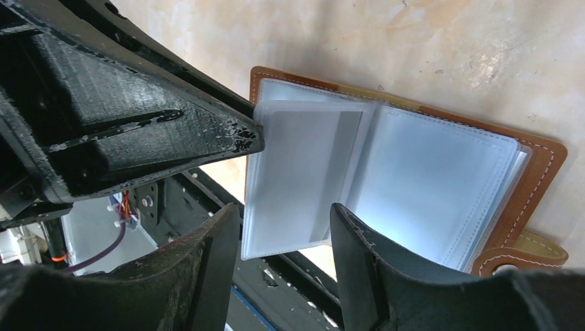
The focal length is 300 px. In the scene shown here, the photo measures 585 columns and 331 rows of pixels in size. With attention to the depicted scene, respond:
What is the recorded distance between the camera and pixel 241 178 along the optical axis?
9.72 inches

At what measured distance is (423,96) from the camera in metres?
0.143

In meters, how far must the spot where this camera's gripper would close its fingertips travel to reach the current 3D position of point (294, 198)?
0.009

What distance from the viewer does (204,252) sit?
0.088 meters

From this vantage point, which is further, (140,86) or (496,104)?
(496,104)

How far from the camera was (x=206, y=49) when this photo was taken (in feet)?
0.754

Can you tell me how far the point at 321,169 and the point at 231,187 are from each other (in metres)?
0.127

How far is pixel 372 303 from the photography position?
0.253ft

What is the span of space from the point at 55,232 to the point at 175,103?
0.861 m

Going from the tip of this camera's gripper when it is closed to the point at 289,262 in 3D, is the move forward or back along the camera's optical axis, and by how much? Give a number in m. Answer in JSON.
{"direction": "forward", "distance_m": 0.098}

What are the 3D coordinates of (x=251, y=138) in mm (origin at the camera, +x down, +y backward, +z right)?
(-12, -121, -17)

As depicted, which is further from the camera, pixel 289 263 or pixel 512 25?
pixel 289 263

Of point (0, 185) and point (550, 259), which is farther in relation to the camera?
point (550, 259)

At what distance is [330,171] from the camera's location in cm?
15.6

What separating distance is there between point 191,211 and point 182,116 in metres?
0.221

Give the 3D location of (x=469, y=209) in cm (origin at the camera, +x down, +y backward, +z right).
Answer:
(1.9, -13.3, 7.9)

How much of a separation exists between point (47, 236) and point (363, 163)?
893 mm

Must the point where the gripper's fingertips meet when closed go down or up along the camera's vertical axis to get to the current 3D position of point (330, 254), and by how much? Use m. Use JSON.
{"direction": "down", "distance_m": 0.041}

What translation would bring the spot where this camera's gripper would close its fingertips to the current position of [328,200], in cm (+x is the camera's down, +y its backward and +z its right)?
(-0.2, -1.7, 2.3)

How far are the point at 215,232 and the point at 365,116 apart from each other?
93 mm

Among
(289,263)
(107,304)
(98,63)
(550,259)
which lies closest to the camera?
(107,304)

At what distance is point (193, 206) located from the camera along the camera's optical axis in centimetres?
30.8

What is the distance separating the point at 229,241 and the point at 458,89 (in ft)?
0.392

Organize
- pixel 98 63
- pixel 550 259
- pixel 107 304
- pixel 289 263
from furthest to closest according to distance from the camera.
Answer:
pixel 289 263
pixel 550 259
pixel 98 63
pixel 107 304

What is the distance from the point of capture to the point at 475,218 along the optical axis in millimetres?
132

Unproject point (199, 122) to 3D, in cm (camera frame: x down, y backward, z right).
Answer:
(-1.7, -11.4, -3.6)

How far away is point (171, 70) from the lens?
0.430 ft
